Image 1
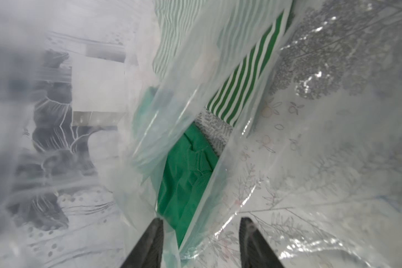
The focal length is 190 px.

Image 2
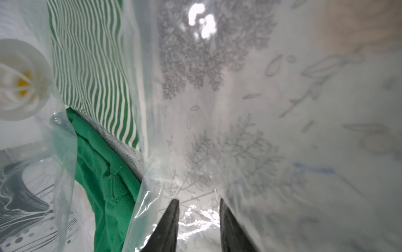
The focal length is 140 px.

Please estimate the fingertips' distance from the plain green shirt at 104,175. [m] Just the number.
0.160
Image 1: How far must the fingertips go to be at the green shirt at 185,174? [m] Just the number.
0.195
